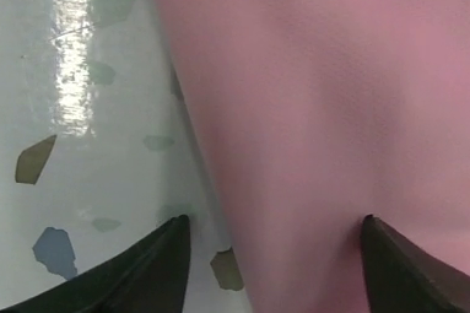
TCP to the pink cloth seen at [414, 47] along tool axis (cm) = 2.8
sideways move to the pink cloth (cm; positive means right) = +3.8
